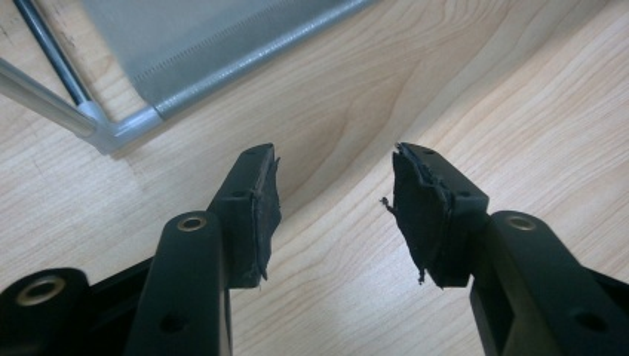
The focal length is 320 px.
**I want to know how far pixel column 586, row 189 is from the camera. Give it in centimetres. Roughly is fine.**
about 20 centimeters

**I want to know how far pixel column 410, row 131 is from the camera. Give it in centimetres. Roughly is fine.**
about 19 centimeters

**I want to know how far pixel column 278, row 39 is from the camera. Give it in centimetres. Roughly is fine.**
about 19 centimeters

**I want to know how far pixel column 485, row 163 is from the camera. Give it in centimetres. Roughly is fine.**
about 20 centimeters

